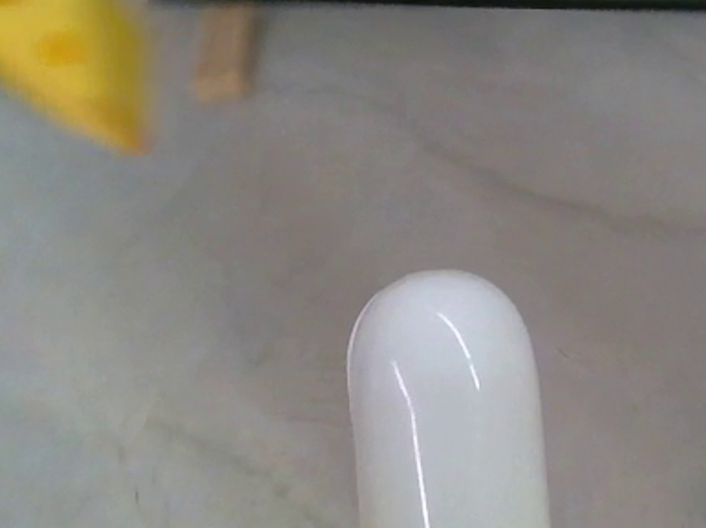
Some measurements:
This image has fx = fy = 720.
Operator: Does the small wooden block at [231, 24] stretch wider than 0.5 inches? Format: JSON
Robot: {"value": true}
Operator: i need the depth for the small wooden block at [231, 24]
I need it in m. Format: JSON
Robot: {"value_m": 0.416}
